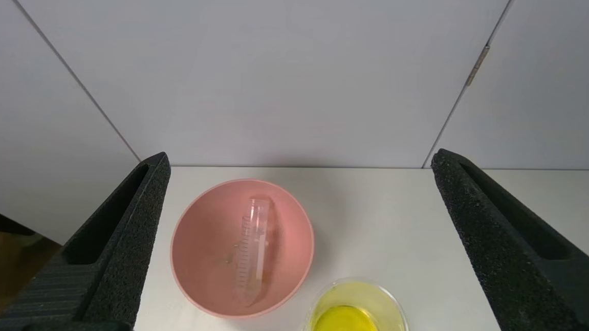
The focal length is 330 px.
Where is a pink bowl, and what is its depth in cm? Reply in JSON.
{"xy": [206, 234], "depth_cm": 39.2}
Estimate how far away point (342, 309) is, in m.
0.366
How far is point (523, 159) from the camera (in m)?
0.418
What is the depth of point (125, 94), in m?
0.358
